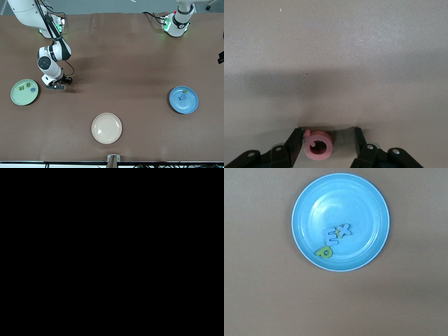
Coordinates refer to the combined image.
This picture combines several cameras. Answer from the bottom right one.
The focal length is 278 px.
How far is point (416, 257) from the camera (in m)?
0.601
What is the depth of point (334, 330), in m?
0.641
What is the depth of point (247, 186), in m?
0.578
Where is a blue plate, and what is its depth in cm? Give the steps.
Pixel: (334, 203)
Opposite edges: (291, 222), (389, 222)
Span in the image = 389 - 291 = 98 px
Physical span ≈ 20.2 cm
Depth = focal length × physical span / span in the image = 278 × 20.2 / 98 = 57.3 cm
